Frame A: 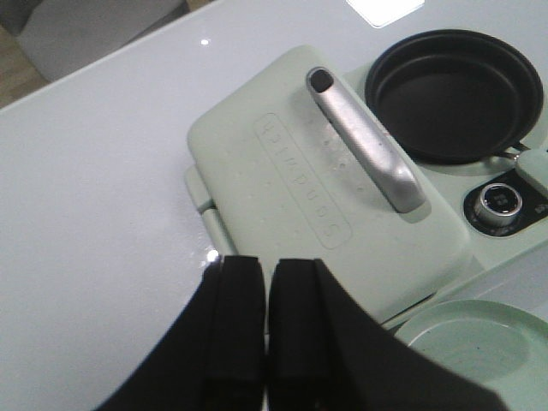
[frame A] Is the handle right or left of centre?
right
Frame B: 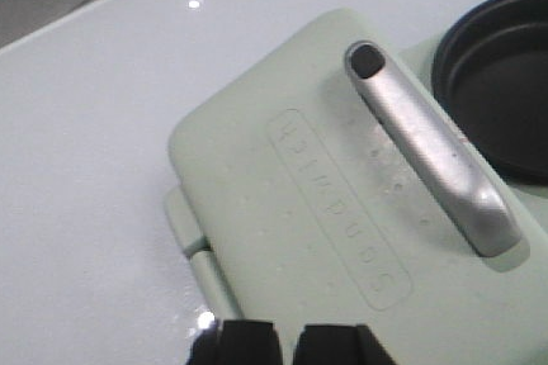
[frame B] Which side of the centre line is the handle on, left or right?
right
